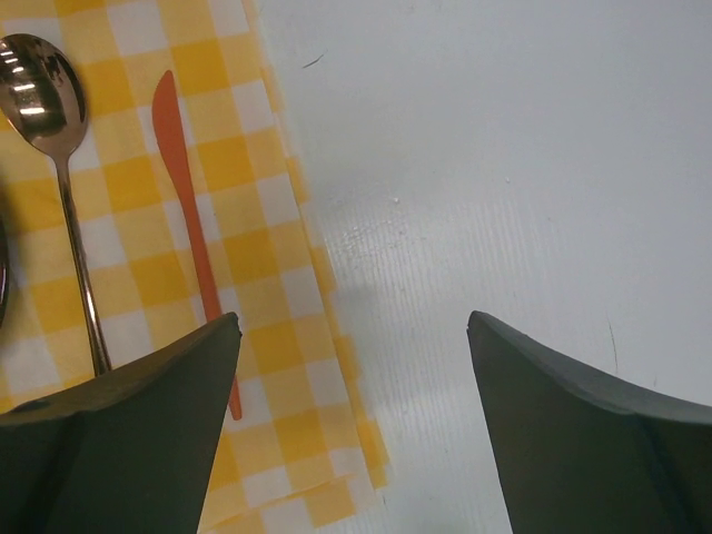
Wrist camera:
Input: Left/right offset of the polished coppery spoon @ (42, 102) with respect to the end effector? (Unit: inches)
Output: About 5.7 inches left, I think.
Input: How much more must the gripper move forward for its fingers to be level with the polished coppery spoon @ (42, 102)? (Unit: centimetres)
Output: 10.7 centimetres along the approach axis.
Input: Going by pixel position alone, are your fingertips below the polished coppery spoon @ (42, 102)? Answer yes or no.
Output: Yes.
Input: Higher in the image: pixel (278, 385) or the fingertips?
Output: The fingertips are higher in the image.
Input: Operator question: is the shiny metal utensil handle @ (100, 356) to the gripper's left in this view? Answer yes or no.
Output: yes
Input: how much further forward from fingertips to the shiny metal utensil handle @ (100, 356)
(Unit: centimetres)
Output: 2.7 centimetres forward.
